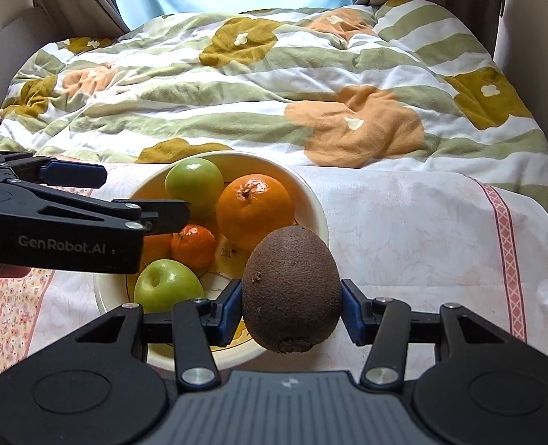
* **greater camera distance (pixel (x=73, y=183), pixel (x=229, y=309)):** pixel (x=73, y=183)
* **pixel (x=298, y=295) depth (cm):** 11.4
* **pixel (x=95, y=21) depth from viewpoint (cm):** 112.6
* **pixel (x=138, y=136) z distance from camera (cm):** 70.5
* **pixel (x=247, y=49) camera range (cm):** 76.5
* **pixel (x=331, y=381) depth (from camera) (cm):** 5.6
